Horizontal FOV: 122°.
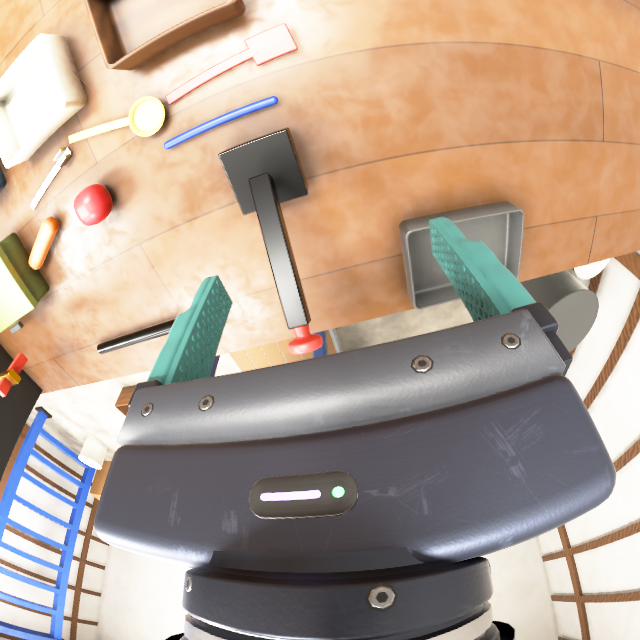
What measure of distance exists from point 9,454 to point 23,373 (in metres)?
0.243

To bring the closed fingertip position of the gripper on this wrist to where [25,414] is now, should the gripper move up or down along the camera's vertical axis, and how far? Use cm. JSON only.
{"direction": "down", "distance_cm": 29.8}

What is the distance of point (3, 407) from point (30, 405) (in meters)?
0.098

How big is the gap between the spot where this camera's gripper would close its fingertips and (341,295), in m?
0.309

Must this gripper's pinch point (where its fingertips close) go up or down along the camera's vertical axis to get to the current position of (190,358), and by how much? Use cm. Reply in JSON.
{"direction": "down", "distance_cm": 4.5}

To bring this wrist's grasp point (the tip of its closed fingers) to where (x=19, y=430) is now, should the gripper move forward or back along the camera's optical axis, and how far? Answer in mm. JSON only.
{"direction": "forward", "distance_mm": 345}

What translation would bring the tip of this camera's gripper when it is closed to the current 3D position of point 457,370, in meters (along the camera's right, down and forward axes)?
(0.026, 0.040, -0.095)

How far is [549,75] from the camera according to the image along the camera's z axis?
0.225 m

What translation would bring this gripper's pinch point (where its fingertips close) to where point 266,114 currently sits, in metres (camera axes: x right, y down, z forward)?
(-0.063, -0.207, 0.137)

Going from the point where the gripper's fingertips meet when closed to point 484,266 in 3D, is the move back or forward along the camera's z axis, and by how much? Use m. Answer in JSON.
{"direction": "back", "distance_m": 0.054}

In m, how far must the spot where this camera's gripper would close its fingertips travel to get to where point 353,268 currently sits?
0.285

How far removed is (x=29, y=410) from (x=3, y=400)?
3.71 inches

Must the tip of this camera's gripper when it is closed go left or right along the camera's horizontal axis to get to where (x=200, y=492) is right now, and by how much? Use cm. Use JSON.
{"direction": "left", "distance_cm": 2.5}

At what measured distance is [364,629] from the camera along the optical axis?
2.2 cm

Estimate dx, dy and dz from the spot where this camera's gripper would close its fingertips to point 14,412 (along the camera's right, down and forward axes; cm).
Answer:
(-84.8, 28.6, 34.6)

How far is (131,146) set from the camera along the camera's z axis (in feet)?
0.949

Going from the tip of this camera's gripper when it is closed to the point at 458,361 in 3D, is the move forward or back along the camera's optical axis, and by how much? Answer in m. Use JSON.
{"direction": "back", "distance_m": 0.093}

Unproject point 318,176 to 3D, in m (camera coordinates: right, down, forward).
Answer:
(-0.002, -0.176, 0.340)

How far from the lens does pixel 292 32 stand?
0.731 feet

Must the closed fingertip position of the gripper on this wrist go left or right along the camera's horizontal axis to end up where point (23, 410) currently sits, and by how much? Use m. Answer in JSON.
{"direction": "left", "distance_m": 0.843}
